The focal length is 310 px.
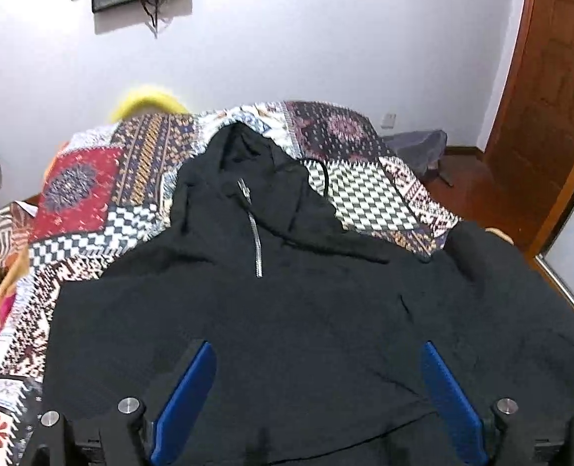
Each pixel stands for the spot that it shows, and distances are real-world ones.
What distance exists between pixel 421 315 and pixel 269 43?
126.4 centimetres

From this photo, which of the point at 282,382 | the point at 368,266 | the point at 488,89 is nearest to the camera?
the point at 282,382

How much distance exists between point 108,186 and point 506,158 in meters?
2.085

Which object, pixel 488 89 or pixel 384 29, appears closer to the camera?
pixel 384 29

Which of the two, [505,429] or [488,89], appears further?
[488,89]

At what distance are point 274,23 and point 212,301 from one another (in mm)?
1244

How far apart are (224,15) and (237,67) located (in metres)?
0.254

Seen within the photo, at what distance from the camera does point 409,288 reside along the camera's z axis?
1.080 ft

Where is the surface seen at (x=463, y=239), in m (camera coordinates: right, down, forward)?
(0.216, 0.004, 0.333)

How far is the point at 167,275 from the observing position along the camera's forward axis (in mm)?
307

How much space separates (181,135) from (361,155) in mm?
376

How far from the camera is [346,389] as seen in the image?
0.755ft

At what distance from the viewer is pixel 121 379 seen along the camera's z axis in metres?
0.223

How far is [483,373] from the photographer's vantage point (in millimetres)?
211

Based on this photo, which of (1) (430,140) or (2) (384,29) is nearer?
(2) (384,29)

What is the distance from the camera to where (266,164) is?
451mm

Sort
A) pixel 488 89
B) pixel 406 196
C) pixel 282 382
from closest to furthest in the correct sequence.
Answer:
1. pixel 282 382
2. pixel 406 196
3. pixel 488 89

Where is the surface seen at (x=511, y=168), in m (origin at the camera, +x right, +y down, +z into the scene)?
(1.412, -0.460, 1.547)

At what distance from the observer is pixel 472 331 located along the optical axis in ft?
0.840

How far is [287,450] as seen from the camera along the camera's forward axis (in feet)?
0.607

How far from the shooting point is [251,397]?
0.736ft

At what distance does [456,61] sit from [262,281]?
178.8cm

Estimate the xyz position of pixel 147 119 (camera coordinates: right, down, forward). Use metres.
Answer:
(-0.318, -0.261, 0.611)
